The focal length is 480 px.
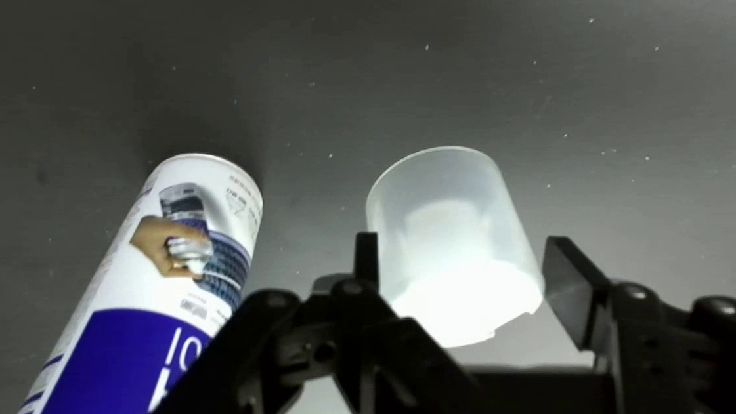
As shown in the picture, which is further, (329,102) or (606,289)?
(329,102)

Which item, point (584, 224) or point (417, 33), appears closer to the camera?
point (417, 33)

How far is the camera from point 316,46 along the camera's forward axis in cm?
21.2

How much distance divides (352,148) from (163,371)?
13.5cm

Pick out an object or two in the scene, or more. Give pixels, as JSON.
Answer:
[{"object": "lid", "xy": [439, 198]}]

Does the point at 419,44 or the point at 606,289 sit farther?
the point at 419,44

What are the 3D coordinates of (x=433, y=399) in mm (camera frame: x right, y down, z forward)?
(11, 31, 77)

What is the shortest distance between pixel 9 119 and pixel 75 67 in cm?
4.8

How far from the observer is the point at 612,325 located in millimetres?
103

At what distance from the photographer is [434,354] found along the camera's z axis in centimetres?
9.0

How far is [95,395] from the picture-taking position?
14.6 centimetres

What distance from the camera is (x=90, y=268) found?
0.980 ft

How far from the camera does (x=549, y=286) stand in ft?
0.523

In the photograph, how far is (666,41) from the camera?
0.703ft

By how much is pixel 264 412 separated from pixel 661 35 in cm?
22.3

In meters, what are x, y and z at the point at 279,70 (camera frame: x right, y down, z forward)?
(-0.040, -0.062, 0.219)

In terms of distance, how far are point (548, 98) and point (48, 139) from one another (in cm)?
24.4

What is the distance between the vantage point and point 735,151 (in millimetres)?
254
